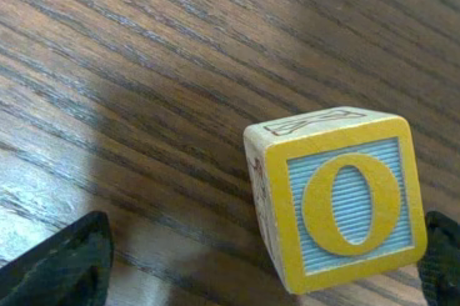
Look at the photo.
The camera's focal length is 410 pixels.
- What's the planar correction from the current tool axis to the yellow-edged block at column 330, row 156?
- 14mm to the right and 28mm up, roughly.
